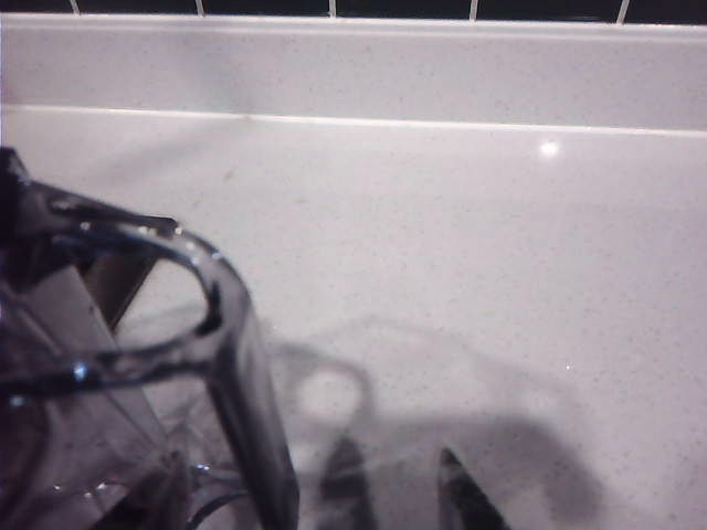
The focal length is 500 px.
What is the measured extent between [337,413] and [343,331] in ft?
0.113

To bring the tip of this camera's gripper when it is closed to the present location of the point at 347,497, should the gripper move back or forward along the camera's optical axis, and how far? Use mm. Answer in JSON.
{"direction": "forward", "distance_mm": 48}

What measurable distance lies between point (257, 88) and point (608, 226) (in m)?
0.209

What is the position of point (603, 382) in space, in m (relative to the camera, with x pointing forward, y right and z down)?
(0.170, 0.082, 0.040)

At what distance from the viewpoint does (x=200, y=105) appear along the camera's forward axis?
0.316m

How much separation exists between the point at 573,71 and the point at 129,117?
0.267 metres

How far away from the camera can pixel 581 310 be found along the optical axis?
0.195 metres

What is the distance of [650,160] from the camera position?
27.2 cm

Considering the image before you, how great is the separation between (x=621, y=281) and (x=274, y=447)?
0.151 metres

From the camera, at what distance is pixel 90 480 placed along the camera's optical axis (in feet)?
0.487

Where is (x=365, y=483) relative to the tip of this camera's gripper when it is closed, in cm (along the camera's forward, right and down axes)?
(5.1, 1.0, 2.7)

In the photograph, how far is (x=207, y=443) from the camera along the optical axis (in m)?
0.157

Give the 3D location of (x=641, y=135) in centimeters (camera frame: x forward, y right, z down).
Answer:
(29.1, 16.2, -7.4)

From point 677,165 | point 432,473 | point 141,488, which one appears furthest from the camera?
point 677,165

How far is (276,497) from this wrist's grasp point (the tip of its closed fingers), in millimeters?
54

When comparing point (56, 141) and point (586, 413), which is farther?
point (56, 141)

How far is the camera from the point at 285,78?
0.298m

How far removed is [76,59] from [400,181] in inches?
8.37

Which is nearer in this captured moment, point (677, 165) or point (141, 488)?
point (141, 488)

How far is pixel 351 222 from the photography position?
240 mm

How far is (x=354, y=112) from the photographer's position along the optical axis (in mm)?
306

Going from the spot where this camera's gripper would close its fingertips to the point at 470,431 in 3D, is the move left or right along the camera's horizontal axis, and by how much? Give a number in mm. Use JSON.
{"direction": "right", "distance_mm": 44}

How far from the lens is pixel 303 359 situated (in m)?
0.180

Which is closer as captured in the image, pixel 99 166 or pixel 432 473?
pixel 432 473

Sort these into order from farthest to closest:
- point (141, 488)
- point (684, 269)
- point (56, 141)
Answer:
1. point (56, 141)
2. point (684, 269)
3. point (141, 488)

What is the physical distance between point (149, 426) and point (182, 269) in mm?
76

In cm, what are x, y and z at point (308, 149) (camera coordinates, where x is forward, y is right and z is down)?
(29.2, -3.0, -6.6)
